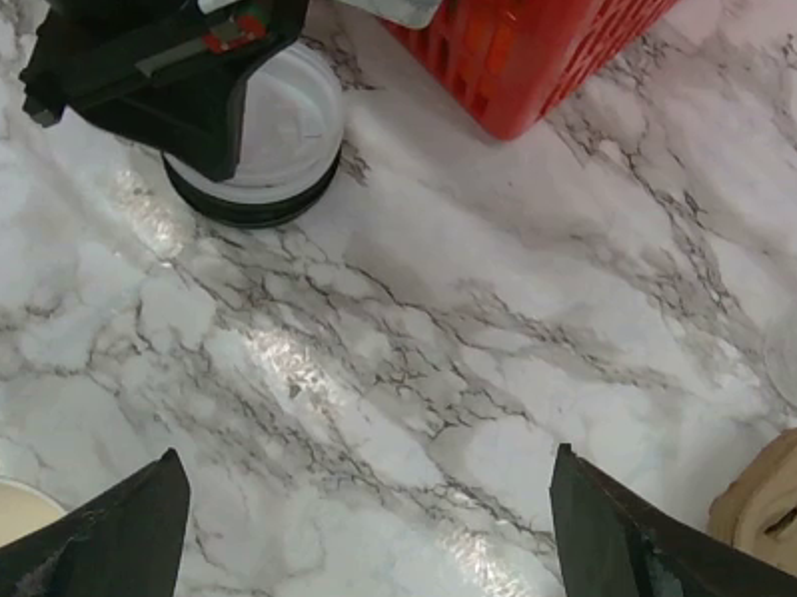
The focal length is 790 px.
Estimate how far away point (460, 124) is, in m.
0.432
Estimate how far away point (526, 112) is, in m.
0.380
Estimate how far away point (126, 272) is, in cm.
40.8
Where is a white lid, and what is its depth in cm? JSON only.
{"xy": [294, 120], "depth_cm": 38.8}
